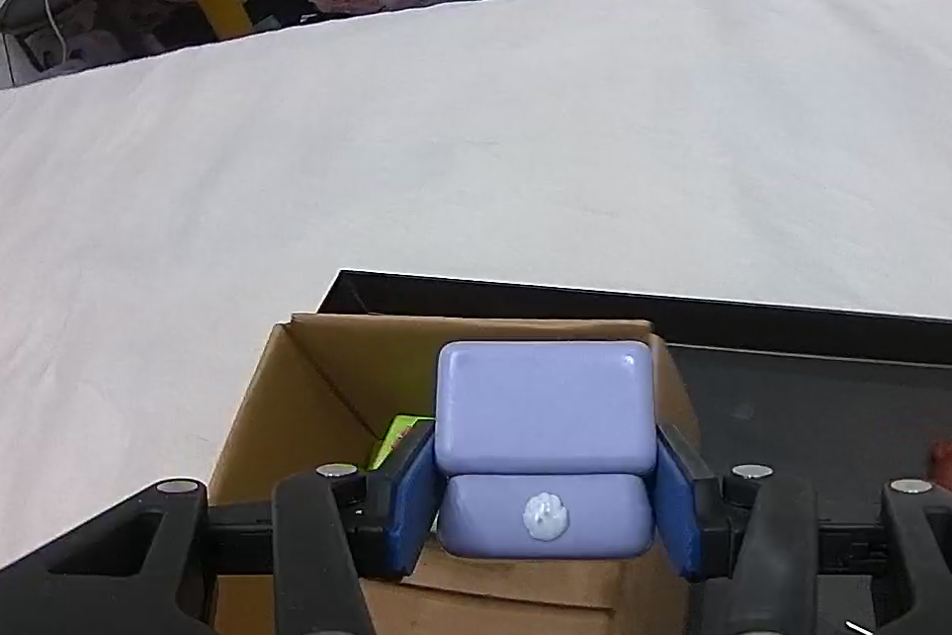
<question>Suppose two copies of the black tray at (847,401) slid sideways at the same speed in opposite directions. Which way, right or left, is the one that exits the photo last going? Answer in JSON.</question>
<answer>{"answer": "left"}</answer>
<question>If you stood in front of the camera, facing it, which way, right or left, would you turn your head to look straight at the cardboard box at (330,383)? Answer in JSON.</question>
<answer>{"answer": "right"}</answer>
